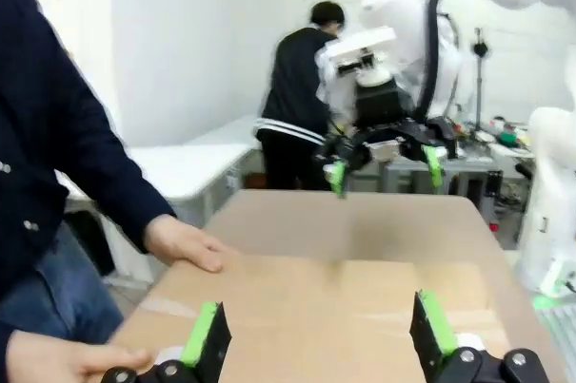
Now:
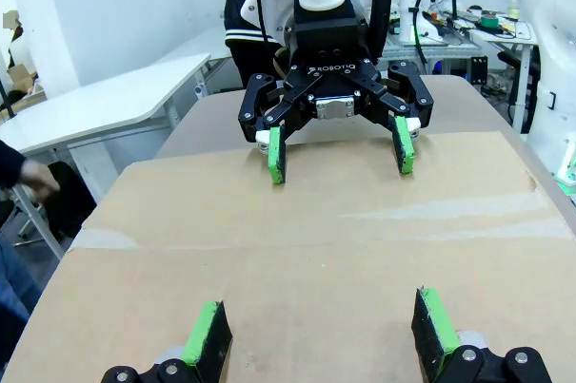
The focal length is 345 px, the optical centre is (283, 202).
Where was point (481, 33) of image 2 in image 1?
[498, 147]
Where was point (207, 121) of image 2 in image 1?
[241, 216]
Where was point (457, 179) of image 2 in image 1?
hidden
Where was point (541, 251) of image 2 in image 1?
hidden
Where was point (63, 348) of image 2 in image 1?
out of view
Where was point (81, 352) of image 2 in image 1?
out of view
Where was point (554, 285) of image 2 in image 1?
out of view
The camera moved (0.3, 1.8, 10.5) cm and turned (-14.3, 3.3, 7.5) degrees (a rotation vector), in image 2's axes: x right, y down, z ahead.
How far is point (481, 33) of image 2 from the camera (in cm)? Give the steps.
In image 1: (498, 147)
Lens distortion: too large to triangulate
Estimated depth ≈ 115.7 cm
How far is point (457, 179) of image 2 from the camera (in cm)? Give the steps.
In image 1: hidden, so can't triangulate
Estimated depth ≈ 24.0 cm
